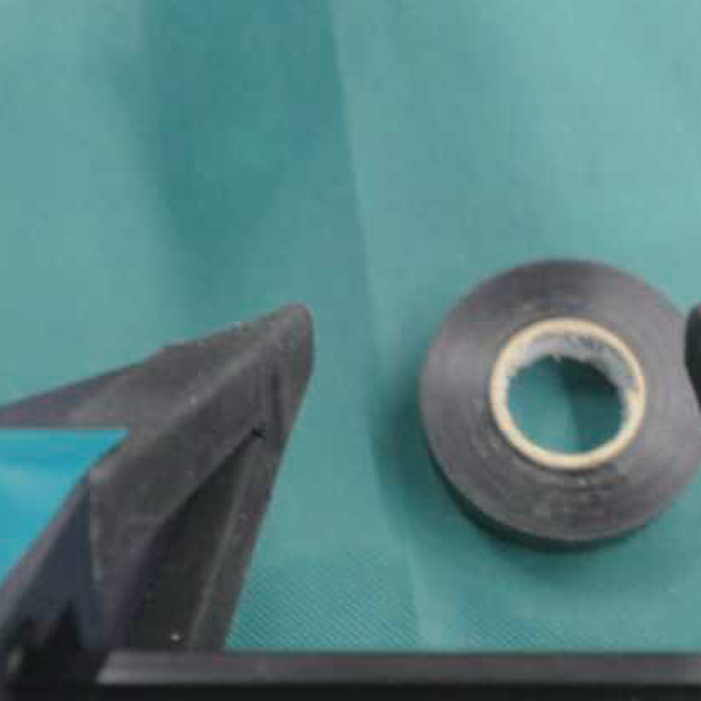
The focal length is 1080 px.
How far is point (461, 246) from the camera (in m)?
0.285
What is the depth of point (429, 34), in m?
0.313
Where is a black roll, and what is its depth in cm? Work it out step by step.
Location: (468, 412)
Edges: (534, 263), (585, 543)
Apparent size = √((585 − 534)² + (543 − 263)²) = 285 px
Real size ≈ 7.0 cm
Depth = focal length × real size ÷ apparent size = 1080 × 7.0 ÷ 285 = 26.5 cm
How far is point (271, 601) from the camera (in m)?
0.250
